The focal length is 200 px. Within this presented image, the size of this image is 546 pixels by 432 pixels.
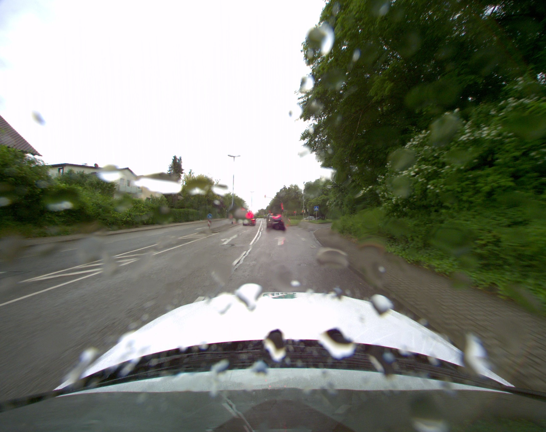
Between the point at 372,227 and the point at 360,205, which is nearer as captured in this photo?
the point at 372,227

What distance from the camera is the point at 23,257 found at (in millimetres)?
7747

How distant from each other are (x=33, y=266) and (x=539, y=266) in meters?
12.1

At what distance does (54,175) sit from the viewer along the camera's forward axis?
13.0 metres

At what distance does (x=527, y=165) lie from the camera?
174 inches

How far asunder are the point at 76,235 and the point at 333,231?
65.7ft

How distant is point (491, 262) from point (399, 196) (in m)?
3.08

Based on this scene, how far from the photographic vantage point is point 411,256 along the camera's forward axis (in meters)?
6.12

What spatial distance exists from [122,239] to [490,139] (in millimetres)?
17500

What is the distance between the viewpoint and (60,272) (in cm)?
560

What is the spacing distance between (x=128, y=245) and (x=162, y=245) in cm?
199

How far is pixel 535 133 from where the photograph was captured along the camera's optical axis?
4.21 metres

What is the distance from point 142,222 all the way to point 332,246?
73.8 feet

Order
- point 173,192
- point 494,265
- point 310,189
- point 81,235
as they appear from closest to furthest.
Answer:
point 494,265 < point 81,235 < point 173,192 < point 310,189

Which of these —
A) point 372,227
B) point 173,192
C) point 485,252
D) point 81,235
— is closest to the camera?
point 485,252

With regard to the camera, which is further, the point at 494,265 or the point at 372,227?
the point at 372,227

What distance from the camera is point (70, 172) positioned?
86.3 feet

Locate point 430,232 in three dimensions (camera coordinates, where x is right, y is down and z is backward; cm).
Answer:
(455, 52, -606)

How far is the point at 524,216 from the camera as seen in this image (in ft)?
13.1

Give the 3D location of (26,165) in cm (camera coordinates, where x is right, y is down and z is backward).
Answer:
(-1351, -264, -1103)

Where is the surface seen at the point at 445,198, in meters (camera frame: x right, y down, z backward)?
(4.78, -0.46, -5.79)

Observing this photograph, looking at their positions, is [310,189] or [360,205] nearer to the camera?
[360,205]

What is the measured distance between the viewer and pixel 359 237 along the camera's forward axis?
11.7 metres
